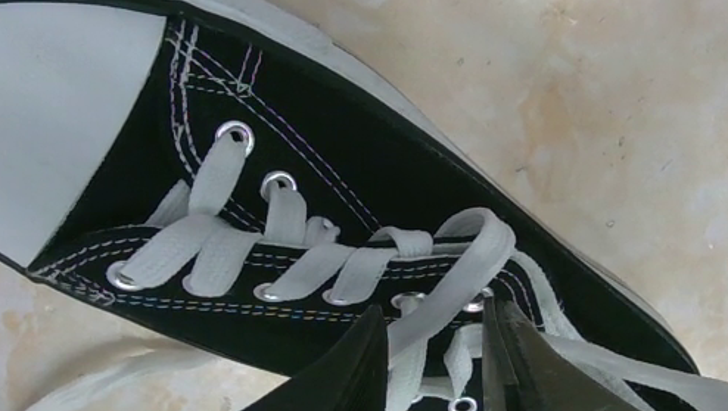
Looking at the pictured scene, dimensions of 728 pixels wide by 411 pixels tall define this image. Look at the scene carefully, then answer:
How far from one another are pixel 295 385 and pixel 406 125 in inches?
3.59

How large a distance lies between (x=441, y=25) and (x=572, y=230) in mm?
81

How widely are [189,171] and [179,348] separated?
77mm

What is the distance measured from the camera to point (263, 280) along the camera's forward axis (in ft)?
0.511

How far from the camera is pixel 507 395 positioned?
0.352 feet

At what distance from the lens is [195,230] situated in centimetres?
15.1

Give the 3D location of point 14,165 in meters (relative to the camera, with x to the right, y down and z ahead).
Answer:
(-0.076, -0.008, 0.150)

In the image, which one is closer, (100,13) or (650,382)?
(100,13)

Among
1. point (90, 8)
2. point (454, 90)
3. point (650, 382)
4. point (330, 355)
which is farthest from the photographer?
point (454, 90)

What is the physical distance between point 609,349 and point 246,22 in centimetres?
13.7

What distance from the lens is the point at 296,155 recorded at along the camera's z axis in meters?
0.165

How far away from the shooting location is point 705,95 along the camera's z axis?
0.663ft

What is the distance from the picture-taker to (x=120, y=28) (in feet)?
0.491

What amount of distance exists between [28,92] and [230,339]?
0.248ft

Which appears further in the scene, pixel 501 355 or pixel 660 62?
pixel 660 62

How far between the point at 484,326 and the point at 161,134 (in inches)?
3.49

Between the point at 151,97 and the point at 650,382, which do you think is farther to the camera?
the point at 650,382

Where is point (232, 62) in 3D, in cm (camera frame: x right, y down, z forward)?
(-3.0, -3.3, 15.6)

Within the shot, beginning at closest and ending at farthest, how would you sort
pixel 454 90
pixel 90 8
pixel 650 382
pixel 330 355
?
pixel 330 355
pixel 90 8
pixel 650 382
pixel 454 90

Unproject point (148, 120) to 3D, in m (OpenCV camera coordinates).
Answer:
(-0.048, -0.019, 0.152)

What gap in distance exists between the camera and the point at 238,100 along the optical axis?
0.157 m

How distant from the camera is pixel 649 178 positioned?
208 mm

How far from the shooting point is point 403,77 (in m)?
0.191
